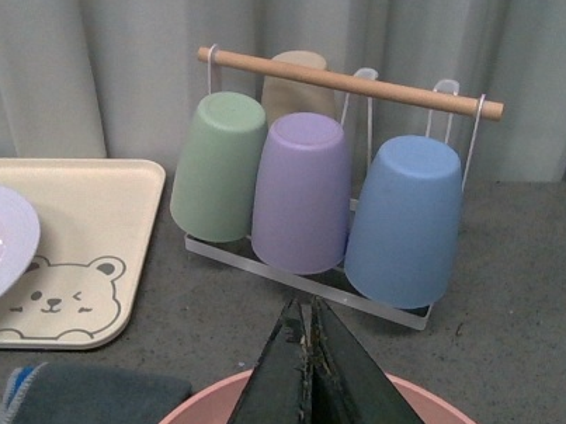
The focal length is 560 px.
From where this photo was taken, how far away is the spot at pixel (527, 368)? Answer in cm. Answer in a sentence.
Measured from the camera, the spot at pixel (527, 368) is 43.9 cm away.
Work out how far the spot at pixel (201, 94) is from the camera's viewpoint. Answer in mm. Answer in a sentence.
Looking through the camera, the spot at pixel (201, 94) is about 573 mm away.
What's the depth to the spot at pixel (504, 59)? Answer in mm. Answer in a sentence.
The range from the camera to the spot at pixel (504, 59) is 618 mm.
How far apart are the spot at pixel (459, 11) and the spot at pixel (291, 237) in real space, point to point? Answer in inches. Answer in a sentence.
The straight-line distance between the spot at pixel (459, 11) and the spot at pixel (291, 237) is 11.8 in.
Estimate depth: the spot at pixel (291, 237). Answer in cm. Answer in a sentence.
From the viewpoint of this photo, the spot at pixel (291, 237) is 41.7 cm away.
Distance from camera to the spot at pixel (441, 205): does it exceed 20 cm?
yes
